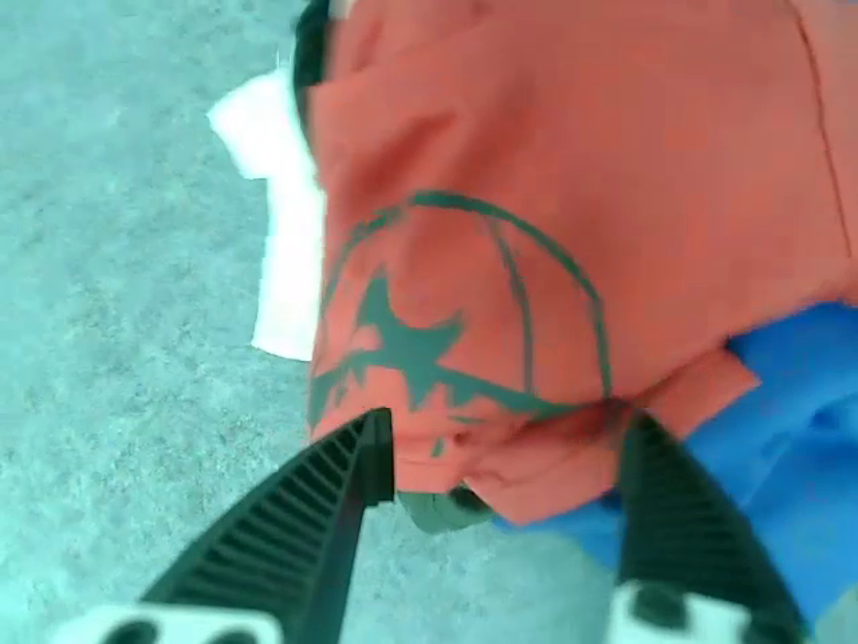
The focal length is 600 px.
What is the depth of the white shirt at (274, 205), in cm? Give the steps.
True span ≈ 13.0 cm
Endpoints: (250, 79), (306, 362)
Apparent span = √((306 - 250)² + (362 - 79)²) = 288 px
Depth = focal length · true span / apparent span = 600 · 13.0 / 288 = 27.1 cm
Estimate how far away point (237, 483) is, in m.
0.280
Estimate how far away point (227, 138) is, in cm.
27.7
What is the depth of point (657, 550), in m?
0.090
